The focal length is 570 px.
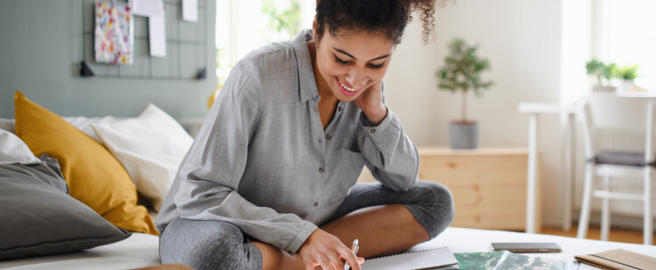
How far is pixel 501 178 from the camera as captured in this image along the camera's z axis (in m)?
3.05

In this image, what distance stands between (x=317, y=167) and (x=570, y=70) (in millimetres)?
2674

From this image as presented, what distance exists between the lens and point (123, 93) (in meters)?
2.06

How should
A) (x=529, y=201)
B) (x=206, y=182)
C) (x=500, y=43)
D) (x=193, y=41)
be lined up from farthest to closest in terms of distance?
(x=500, y=43), (x=529, y=201), (x=193, y=41), (x=206, y=182)

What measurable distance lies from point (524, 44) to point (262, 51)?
2621mm

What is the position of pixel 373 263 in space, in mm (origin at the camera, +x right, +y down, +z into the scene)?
(96, 271, 1202)

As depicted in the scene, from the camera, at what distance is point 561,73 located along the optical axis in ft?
10.9

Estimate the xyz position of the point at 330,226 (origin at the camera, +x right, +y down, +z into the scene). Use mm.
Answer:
(6, 205, 1273)

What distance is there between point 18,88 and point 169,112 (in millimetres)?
561

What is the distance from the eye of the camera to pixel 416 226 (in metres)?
1.34

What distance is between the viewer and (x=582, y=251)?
4.28 feet

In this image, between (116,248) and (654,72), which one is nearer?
(116,248)

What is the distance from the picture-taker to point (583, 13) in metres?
3.42

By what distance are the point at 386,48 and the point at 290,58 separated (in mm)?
225

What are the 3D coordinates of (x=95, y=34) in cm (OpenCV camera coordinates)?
(-78, -34, 193)

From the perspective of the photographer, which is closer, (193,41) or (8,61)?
(8,61)

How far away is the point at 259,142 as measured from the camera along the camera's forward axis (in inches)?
45.1

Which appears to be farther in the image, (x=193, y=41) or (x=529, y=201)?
(x=529, y=201)

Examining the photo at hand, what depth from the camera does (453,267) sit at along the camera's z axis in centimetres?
113

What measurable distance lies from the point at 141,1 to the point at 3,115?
2.02 feet

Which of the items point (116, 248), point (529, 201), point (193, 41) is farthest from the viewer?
point (529, 201)

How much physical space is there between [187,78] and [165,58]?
0.44 ft

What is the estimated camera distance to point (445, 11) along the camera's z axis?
358 cm
